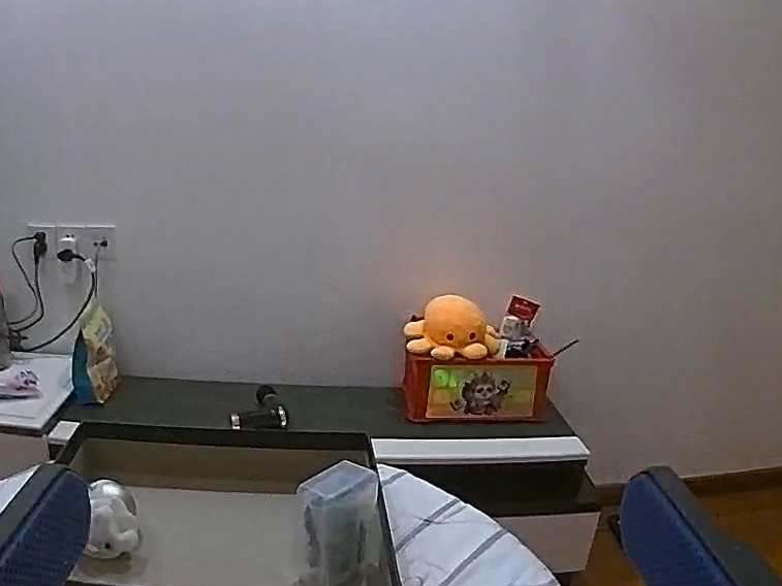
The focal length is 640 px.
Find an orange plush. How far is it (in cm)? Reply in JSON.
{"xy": [452, 326], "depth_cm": 137.3}
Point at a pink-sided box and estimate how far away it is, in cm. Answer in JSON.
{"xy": [228, 536], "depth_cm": 49.4}
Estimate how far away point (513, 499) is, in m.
1.300
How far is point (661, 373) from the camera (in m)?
1.646
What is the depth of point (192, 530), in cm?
49.7
